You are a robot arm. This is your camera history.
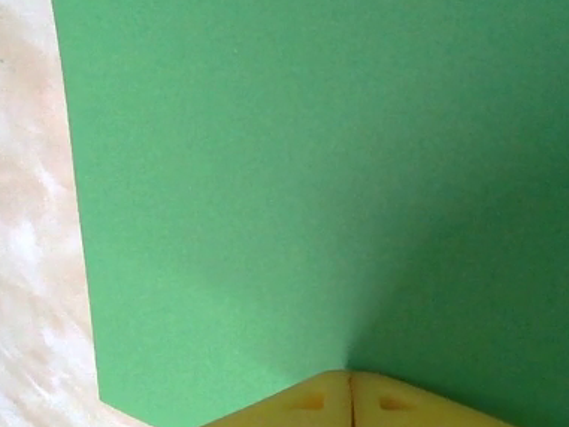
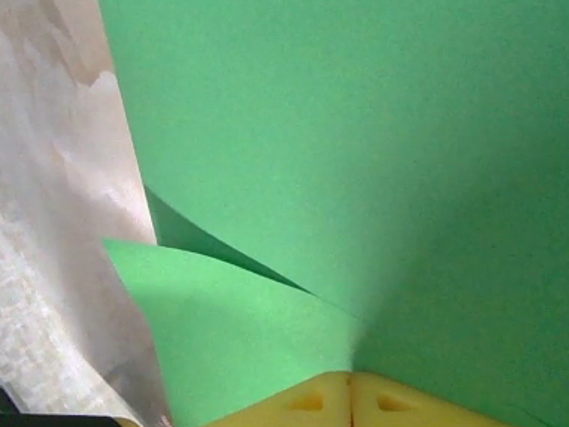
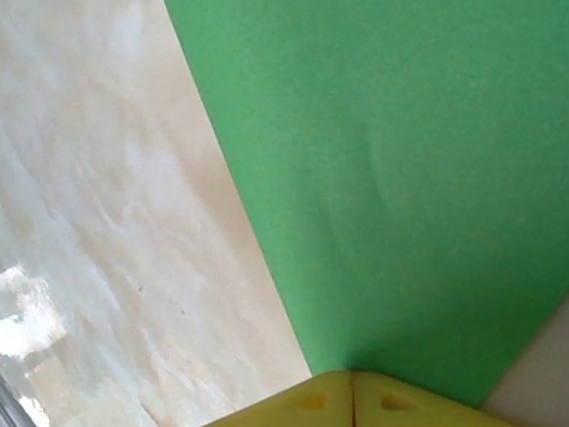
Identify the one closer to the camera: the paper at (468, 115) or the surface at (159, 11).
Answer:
the paper at (468, 115)
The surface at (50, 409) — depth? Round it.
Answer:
22 cm
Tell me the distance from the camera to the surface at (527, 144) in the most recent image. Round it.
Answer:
6 cm
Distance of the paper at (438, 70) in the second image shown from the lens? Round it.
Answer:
6 cm
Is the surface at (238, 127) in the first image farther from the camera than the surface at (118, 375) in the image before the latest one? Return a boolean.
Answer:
false
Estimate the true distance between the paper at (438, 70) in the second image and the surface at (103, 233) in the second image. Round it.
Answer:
12 cm
